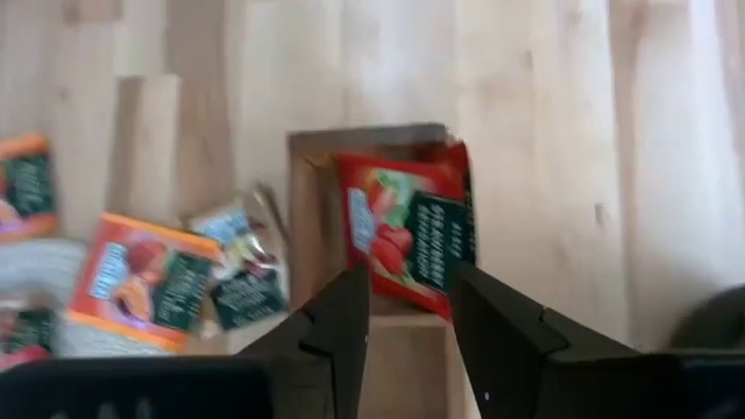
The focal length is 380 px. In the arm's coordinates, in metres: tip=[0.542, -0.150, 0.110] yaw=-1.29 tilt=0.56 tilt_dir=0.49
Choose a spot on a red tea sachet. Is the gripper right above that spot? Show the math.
Red tea sachet: pixel (408, 234)
Where the gripper would land: (420, 276)
Gap right in the picture ≈ -0.004 m
Gap up in the picture ≈ 0.017 m
Picture right, in the arm's axes = (cos(yaw), sin(yaw)) = (cos(-1.29), sin(-1.29)) = (0.277, -0.961)
Picture up, in the arm's axes = (-sin(yaw), cos(yaw)) = (0.961, 0.277)
Move = gap right × picture right + gap up × picture up = -0.004 × (0.277, -0.961) + 0.017 × (0.961, 0.277) = (0.015, 0.009) m
New position = tip + move = (0.542, -0.150) + (0.015, 0.009) = (0.557, -0.141) m
Distance to move = √(0.015² + 0.009²) = 0.017 m
Lined up (within 0.02 m)? 0.017 < 0.02, so yes
